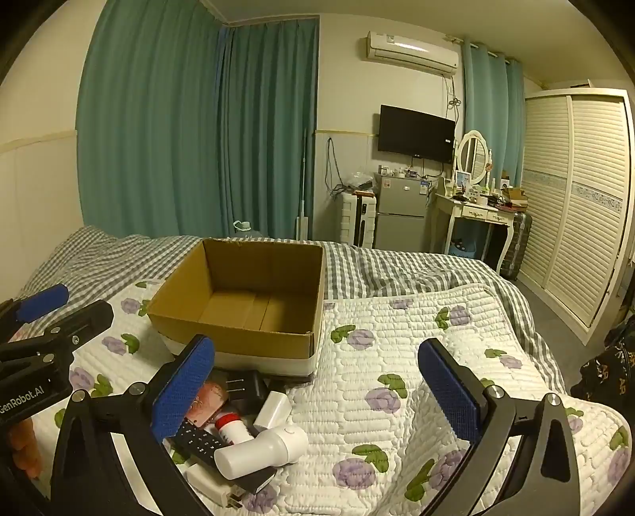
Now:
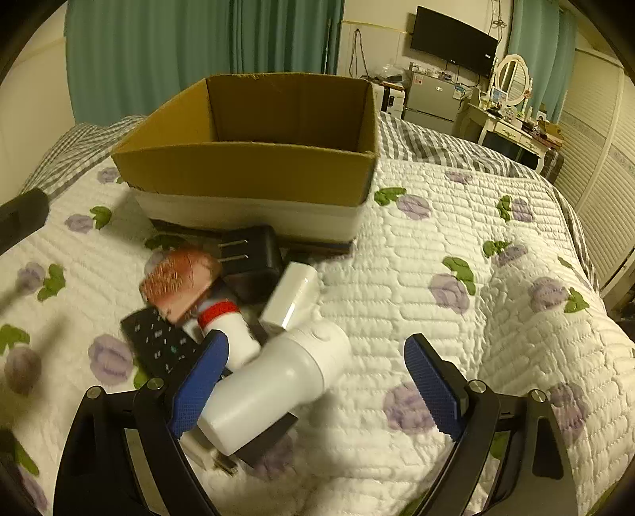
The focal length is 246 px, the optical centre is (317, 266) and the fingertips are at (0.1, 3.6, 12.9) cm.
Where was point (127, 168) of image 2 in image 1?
[160, 325]
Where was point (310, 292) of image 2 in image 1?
[284, 409]
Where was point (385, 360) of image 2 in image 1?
[335, 446]
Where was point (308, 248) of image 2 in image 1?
[283, 379]
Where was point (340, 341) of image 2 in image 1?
[299, 436]
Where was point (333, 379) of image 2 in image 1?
[298, 455]
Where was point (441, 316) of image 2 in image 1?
[374, 416]
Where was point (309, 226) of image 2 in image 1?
[281, 368]
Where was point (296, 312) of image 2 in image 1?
[275, 420]
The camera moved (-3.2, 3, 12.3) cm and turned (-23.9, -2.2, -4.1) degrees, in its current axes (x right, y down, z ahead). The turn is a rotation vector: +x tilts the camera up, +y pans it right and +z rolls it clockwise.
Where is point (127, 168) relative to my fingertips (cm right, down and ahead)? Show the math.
In image 1: (160, 325)
Lens distortion: too large to triangulate
Depth ~ 14.7 cm
Right of the camera ~ -15.9 cm
Down from the camera ~ -8.2 cm
Offset = (right, down, depth) - fingertips = (-15.9, -8.2, 14.7) - (0.1, 3.6, 12.9) = (-16.0, -11.8, 1.8) cm
Is that point where the fingertips would close? no
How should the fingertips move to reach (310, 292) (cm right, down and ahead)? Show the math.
In image 1: (284, 409)
Lens distortion: too large to triangulate
Depth ~ 18.1 cm
Right of the camera = (x - centre x) * depth / focal length = (310 - 317) * 18.1 / 246 = -0.5 cm
Down from the camera = (y - centre y) * depth / focal length = (292 - 266) * 18.1 / 246 = 1.9 cm
Offset = (right, down, depth) - fingertips = (-0.5, 1.9, 18.1) - (0.1, 3.6, 12.9) = (-0.6, -1.7, 5.2) cm
Is that point where the fingertips would close? no
